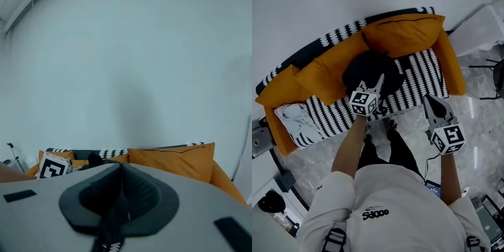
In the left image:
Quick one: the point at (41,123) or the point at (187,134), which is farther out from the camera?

The point at (41,123).

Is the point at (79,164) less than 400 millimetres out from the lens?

No.

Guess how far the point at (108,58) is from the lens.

609 millimetres.

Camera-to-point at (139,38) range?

527 millimetres.

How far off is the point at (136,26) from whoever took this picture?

497 millimetres.

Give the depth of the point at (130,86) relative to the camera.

648 millimetres.

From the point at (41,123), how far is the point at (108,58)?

1067 millimetres.

